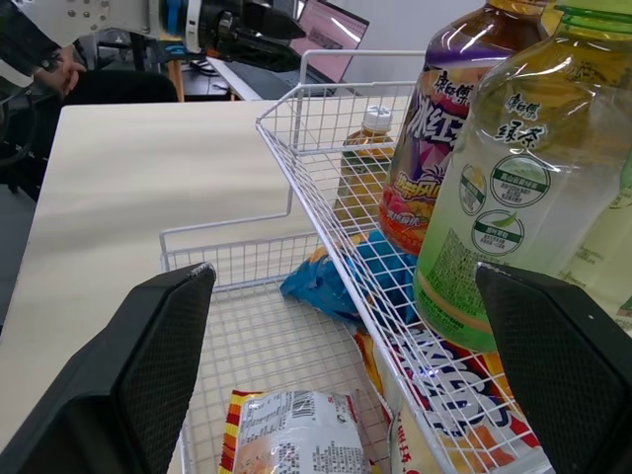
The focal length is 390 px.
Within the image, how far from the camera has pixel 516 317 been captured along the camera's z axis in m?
0.084

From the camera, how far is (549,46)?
0.436 ft

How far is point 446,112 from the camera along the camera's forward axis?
20.5 centimetres

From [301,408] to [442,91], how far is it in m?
0.220

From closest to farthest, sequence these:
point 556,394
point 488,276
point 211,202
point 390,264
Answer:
point 556,394
point 488,276
point 390,264
point 211,202

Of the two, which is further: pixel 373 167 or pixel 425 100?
pixel 373 167

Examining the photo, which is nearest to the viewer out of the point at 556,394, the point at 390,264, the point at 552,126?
the point at 556,394

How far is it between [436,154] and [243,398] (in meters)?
0.223

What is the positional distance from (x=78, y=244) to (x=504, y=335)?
1.516ft

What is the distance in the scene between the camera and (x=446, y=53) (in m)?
0.197

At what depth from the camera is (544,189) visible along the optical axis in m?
0.145

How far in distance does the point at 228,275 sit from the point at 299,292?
0.088 meters

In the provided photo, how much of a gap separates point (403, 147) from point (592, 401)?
198 millimetres

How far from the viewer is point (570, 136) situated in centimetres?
13.3

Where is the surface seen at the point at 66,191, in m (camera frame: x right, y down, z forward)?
(-0.324, -0.062, 0.495)

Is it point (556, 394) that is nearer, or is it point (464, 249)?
point (556, 394)

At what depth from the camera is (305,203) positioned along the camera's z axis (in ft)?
0.721

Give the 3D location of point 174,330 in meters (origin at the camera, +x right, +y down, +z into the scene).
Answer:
(-0.028, 0.018, 0.075)

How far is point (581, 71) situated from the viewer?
126 mm

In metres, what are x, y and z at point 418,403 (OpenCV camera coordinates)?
(0.036, 0.058, 0.136)

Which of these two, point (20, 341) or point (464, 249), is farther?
point (20, 341)

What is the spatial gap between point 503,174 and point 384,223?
122 mm

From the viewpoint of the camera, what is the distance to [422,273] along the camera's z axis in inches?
8.55
